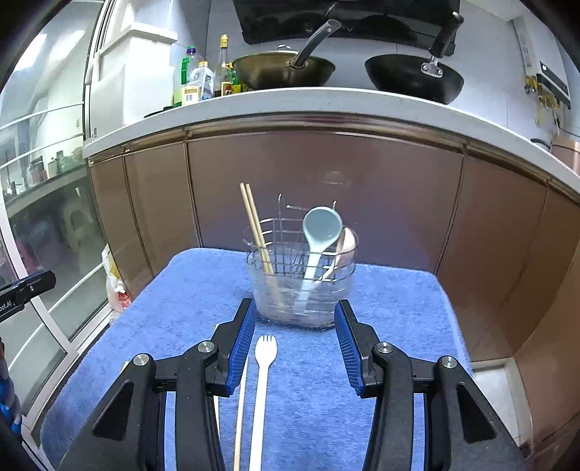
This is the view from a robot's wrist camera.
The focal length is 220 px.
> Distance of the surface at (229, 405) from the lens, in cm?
20.0 cm
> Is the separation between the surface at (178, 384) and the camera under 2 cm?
nope
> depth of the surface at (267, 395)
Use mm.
216 mm
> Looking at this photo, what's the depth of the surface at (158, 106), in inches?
19.4 in
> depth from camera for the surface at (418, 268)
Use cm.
42.6 cm
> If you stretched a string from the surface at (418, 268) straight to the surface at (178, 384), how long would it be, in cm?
48.0 cm
